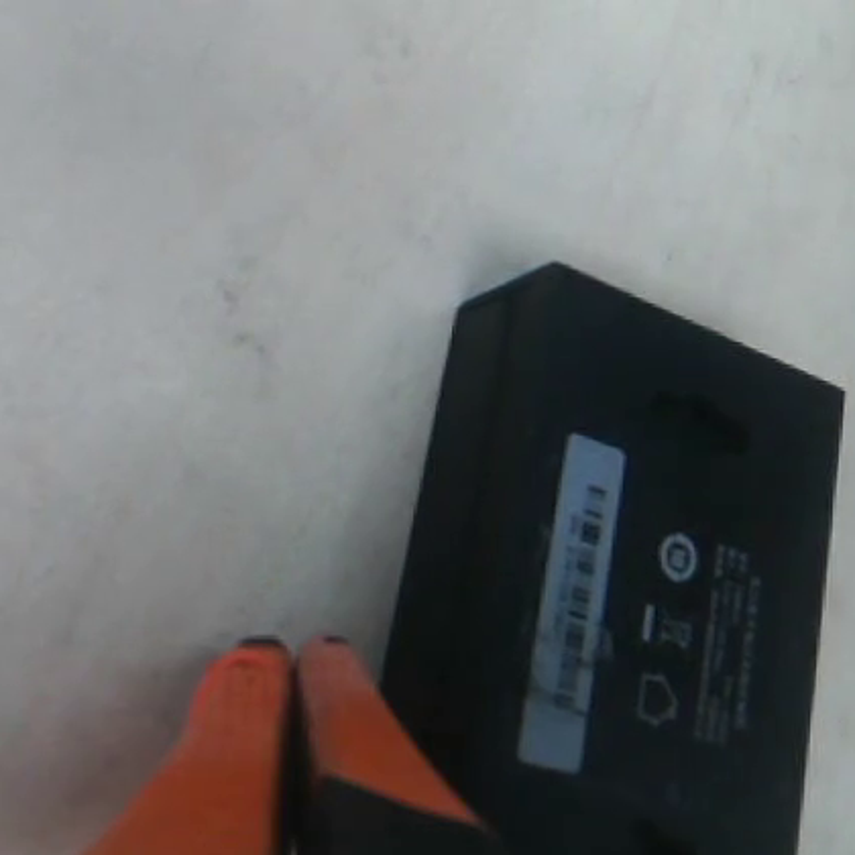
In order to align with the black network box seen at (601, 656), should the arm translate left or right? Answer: Right.
